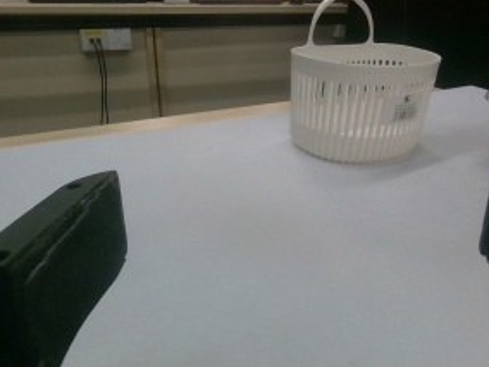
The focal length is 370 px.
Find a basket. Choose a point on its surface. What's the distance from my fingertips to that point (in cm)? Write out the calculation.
Where the fingertips would meet: pixel (297, 181), depth ≈ 11.2 cm
Basket: pixel (360, 83), depth ≈ 34.1 cm
Forward = object depth - fingertip depth = 34.1 - 11.2 = 22.9 cm
Right of the fingertips ≈ 8.0 cm
Down from the fingertips ≈ -7.6 cm
Total distance = √(forward² + right² + down²) = √(22.9² + 8.0² + (-7.6)²) = 25.4 cm
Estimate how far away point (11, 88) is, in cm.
126.1
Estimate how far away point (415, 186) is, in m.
0.345
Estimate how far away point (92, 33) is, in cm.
128.9
